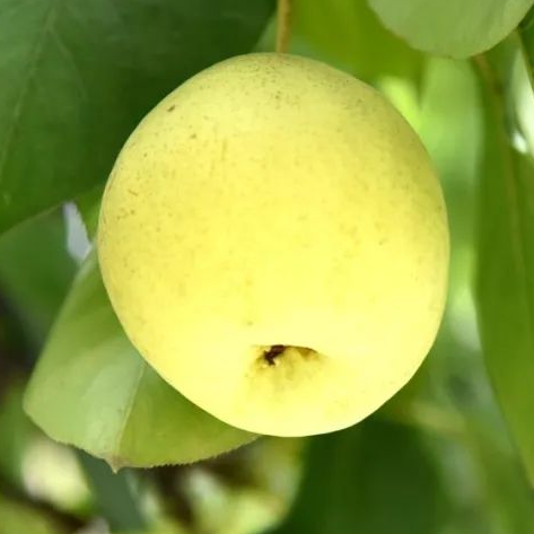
Of the green leaf seen at x=530, y=304 and the yellow pear, the shallower in depth is the yellow pear.
Checking the surface at x=478, y=19 against the surface at x=333, y=2, the farther from the camera turns out to be the surface at x=333, y=2.
Measured from the camera, the surface at x=157, y=210 is 15.5 inches away.
